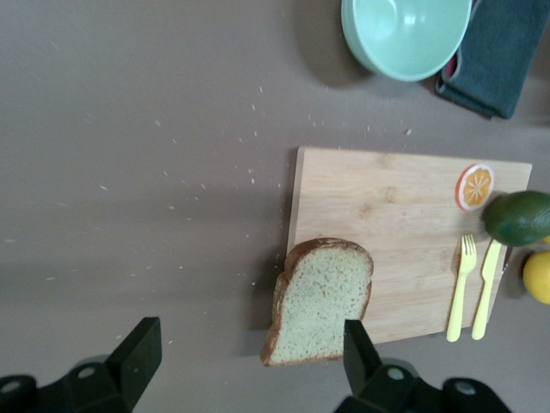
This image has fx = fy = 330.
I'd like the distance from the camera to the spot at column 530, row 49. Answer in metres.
0.376 m
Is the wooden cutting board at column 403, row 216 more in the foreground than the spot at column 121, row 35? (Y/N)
N
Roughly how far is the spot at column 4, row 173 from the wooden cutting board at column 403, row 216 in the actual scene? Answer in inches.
14.9 in
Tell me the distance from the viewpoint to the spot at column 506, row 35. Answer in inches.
14.2 in
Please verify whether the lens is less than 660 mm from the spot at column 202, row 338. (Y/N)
Y
